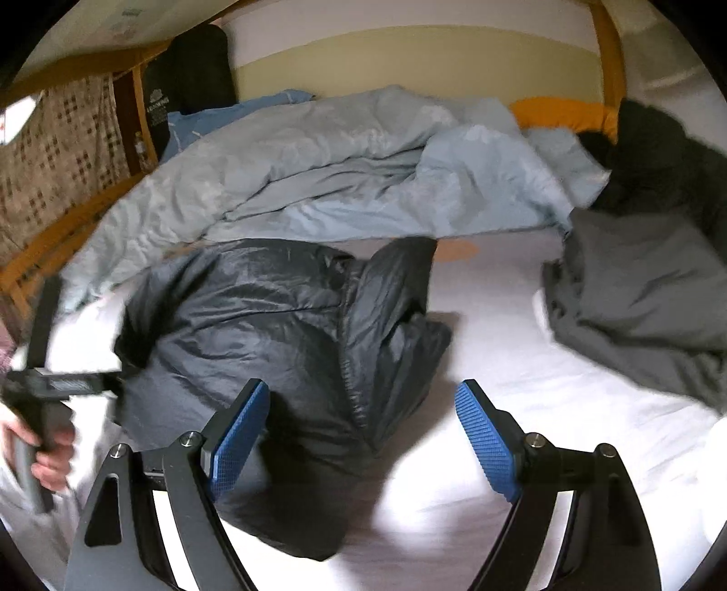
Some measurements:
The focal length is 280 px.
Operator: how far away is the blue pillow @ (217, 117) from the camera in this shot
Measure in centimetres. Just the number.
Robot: 76.3
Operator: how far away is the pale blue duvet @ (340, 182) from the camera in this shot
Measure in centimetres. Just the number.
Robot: 54.7
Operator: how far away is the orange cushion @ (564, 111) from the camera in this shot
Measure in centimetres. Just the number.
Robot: 49.6
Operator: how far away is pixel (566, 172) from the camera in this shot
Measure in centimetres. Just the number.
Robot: 42.1
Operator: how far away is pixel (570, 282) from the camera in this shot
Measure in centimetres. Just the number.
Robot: 21.6
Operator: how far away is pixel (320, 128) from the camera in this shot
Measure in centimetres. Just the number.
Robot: 55.8
